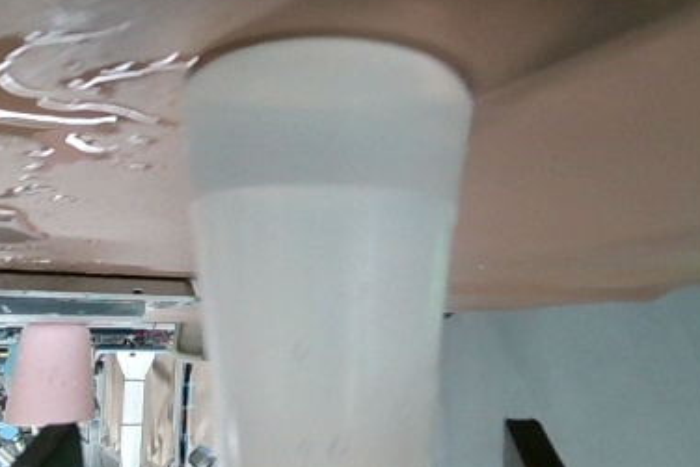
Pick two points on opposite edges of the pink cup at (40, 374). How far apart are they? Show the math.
Real span ≈ 6.6 cm
Endpoints: (12, 374), (92, 374)
Apparent span = 92 − 12 = 80 px
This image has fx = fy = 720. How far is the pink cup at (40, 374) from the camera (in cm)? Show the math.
Distance = focal length × real span ÷ apparent span = 720 × 6.6 ÷ 80 = 59.4 cm
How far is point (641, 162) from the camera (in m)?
0.253
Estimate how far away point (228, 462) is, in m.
0.145
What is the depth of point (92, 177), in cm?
27.2
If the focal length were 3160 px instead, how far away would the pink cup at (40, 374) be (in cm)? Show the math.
Distance = focal length × real span ÷ apparent span = 3160 × 6.6 ÷ 80 = 260.7 cm
